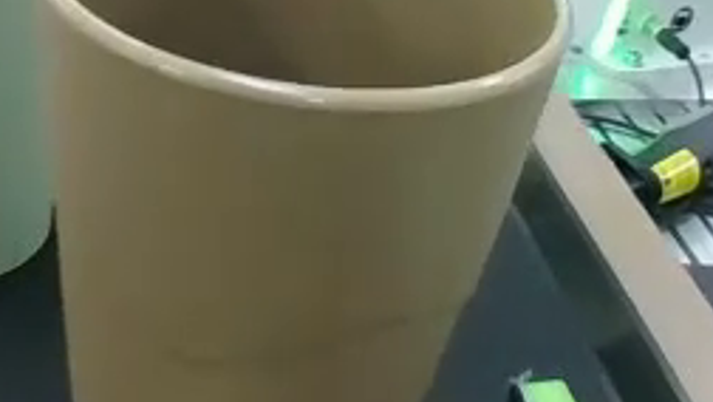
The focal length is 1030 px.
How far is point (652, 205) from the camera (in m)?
0.608
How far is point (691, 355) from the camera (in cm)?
31.5
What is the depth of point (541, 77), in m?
0.142
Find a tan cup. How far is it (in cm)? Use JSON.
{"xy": [210, 120], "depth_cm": 13.0}
